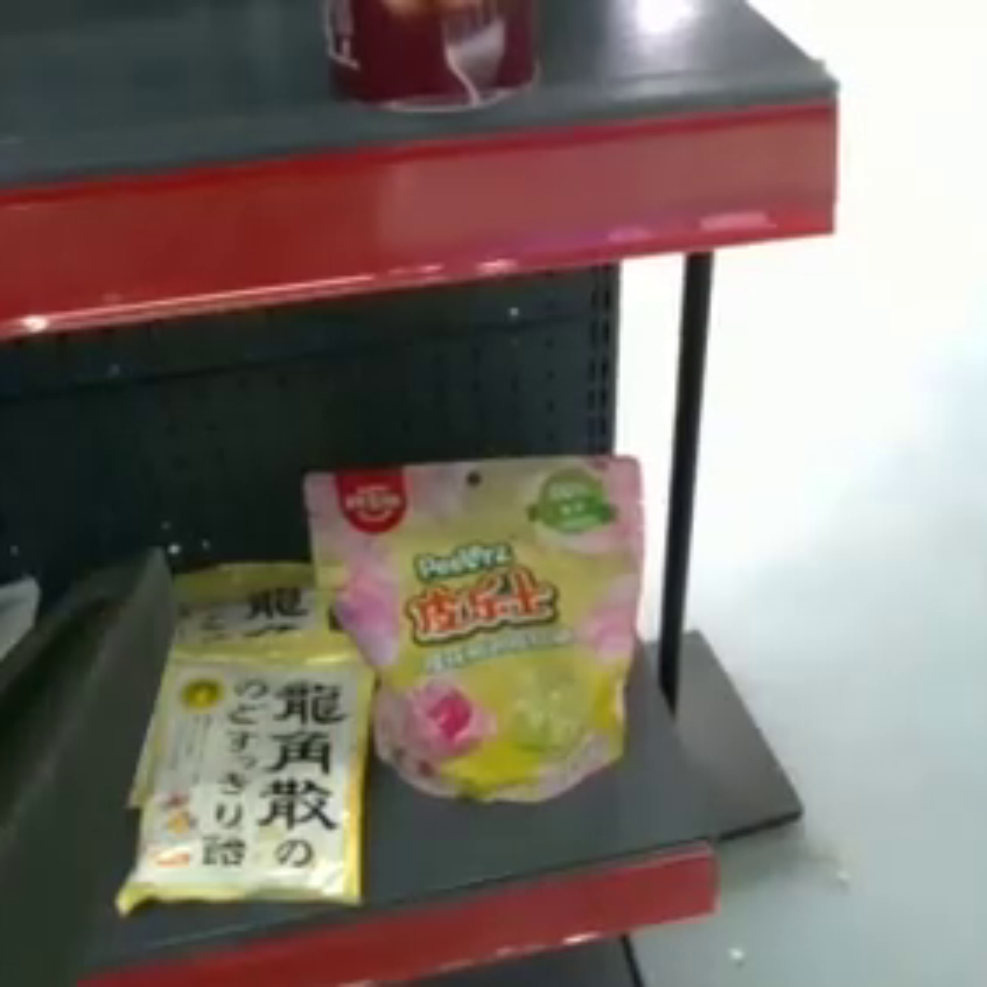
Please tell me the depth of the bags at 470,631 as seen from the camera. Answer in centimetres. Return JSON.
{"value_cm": 63}

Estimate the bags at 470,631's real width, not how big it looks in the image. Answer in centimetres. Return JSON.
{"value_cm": 16}

